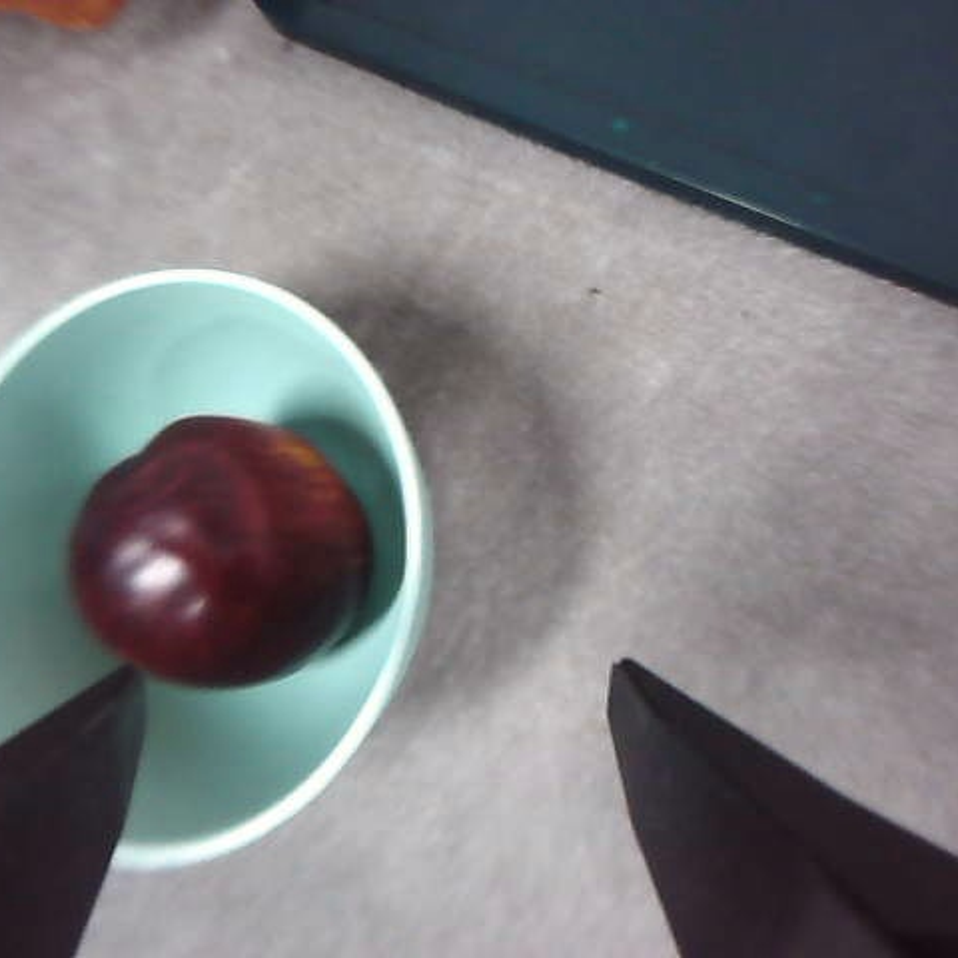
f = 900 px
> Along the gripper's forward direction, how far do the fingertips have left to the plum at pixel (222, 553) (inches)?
Something like 2 in.
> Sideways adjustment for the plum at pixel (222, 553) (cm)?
3 cm left to line up with the plum at pixel (222, 553).
